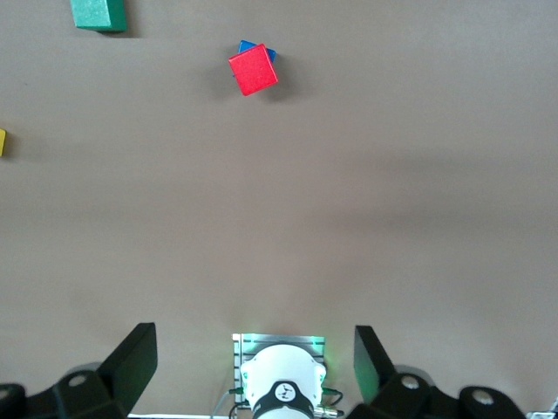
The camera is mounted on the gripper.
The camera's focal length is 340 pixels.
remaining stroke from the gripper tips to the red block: 11 inches
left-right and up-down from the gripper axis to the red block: left: 1 inch, then up: 8 inches
